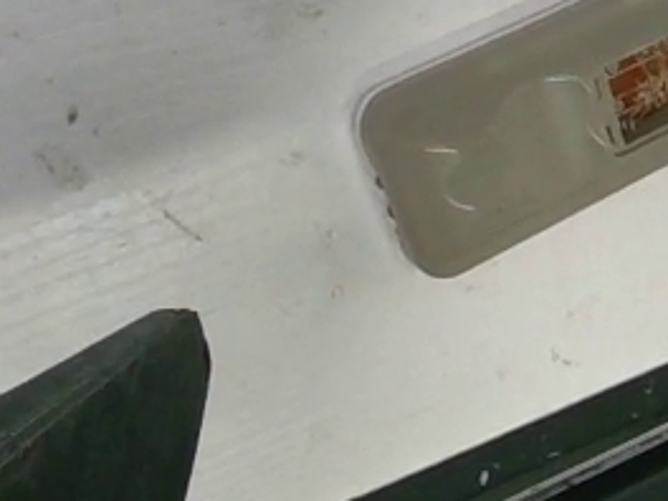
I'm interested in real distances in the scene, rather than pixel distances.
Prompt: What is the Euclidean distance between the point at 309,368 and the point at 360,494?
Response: About 1.6 inches

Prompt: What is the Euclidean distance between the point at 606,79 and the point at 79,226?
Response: About 5.0 inches

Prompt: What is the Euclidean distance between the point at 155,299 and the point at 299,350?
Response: About 1.5 inches

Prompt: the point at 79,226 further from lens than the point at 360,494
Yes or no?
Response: No

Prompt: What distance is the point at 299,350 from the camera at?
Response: About 10.9 inches

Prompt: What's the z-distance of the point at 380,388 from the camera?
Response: About 11.3 inches

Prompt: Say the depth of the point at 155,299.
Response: About 10.3 inches

